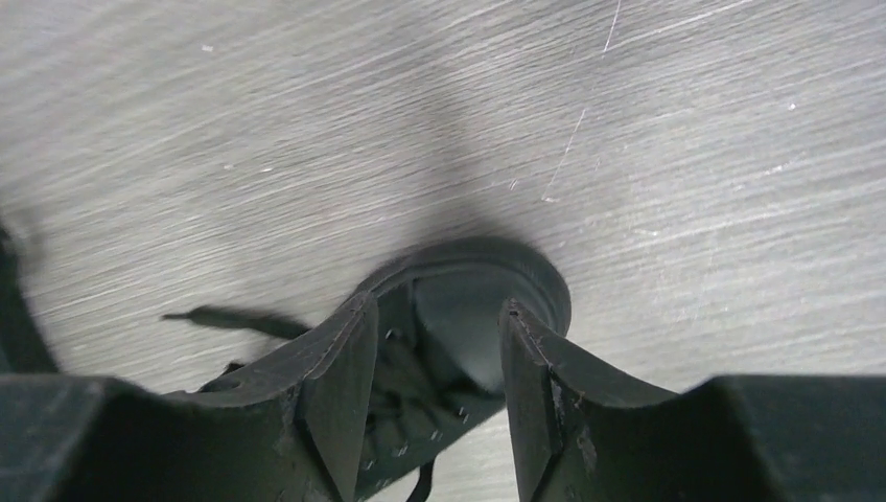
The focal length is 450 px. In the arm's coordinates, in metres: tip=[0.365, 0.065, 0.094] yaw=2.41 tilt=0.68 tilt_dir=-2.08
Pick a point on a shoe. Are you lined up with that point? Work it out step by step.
Shoe: pixel (441, 290)
Going straight down, the gripper lands at: (460, 263)
Gap right in the image ≈ -0.007 m
Gap up in the image ≈ -0.010 m
Image right, in the arm's axes = (cos(yaw), sin(yaw)) = (cos(2.41), sin(2.41)) = (-0.744, 0.668)
Image up, in the arm's axes = (-sin(yaw), cos(yaw)) = (-0.668, -0.744)
Move = gap right × image right + gap up × image up = -0.007 × (-0.744, 0.668) + (-0.010) × (-0.668, -0.744) = (0.012, 0.003) m
Target = tip + move = (0.365, 0.065) + (0.012, 0.003) = (0.377, 0.068) m
Distance to move = √(0.012² + 0.003²) = 0.012 m
Lined up (within 0.02 m)? 0.012 < 0.02, so yes
